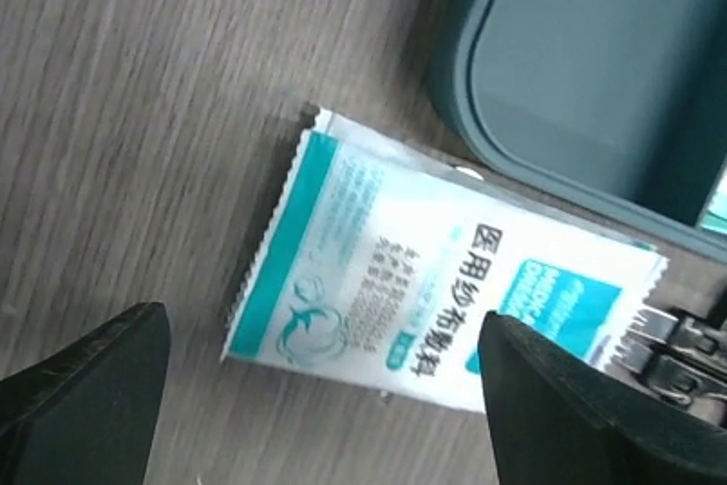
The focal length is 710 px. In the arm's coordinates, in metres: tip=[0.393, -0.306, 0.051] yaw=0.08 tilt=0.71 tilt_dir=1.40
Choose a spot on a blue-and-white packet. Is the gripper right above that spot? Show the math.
Blue-and-white packet: pixel (389, 250)
Going straight down, the gripper lands at: (301, 291)
Error right in the image ≈ 0.021 m
Error up in the image ≈ 0.010 m
Image right, in the arm's axes = (cos(yaw), sin(yaw)) = (cos(0.08), sin(0.08)) = (0.997, 0.080)
Image up, in the arm's axes = (-sin(yaw), cos(yaw)) = (-0.080, 0.997)
Move = error right × image right + error up × image up = 0.021 × (0.997, 0.080) + 0.010 × (-0.080, 0.997) = (0.020, 0.012) m
New position = tip + move = (0.393, -0.306) + (0.020, 0.012) = (0.413, -0.294) m
Distance to move = √(0.020² + 0.012²) = 0.023 m
Lined up (within 0.02 m)? 0.023 ≥ 0.02, so no
